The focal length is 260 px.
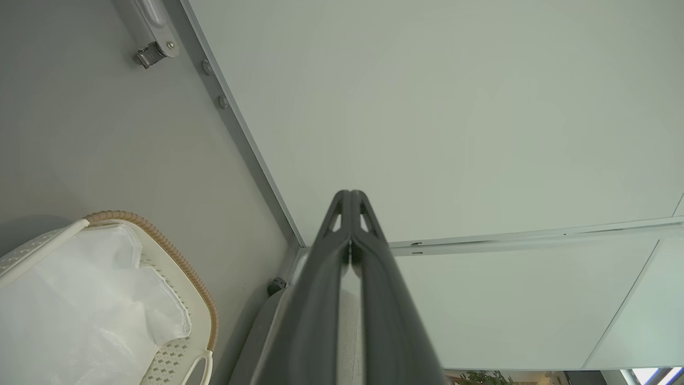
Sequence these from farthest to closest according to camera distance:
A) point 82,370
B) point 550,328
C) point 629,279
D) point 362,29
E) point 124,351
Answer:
point 550,328 > point 629,279 > point 362,29 > point 124,351 > point 82,370

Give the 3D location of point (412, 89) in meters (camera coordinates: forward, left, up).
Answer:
(0.586, -0.155, 0.211)

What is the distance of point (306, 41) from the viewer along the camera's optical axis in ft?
1.846

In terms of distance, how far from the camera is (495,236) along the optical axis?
32.34 inches

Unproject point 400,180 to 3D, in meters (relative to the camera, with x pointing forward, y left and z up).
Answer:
(0.738, -0.161, 0.008)

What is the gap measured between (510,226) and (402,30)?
0.635 m

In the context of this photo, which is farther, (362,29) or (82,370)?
(362,29)

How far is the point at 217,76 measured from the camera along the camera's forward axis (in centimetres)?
63.9

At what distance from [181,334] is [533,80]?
0.822 meters

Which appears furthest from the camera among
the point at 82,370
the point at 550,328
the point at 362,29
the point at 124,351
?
the point at 550,328

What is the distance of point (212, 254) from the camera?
2.101 ft

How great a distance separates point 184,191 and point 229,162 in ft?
0.574

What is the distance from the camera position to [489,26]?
491mm

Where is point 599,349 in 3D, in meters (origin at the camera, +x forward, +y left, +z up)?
(1.081, -1.127, -0.737)

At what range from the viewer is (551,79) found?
0.523 metres

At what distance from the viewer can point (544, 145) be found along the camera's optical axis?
1.993 ft

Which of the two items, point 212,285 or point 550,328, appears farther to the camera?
point 550,328

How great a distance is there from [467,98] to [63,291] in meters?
0.764

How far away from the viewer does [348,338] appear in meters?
0.607

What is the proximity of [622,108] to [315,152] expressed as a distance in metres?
0.702

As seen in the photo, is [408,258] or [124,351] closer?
[124,351]

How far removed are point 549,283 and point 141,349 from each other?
115.6cm

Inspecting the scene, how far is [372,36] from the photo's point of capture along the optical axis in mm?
538
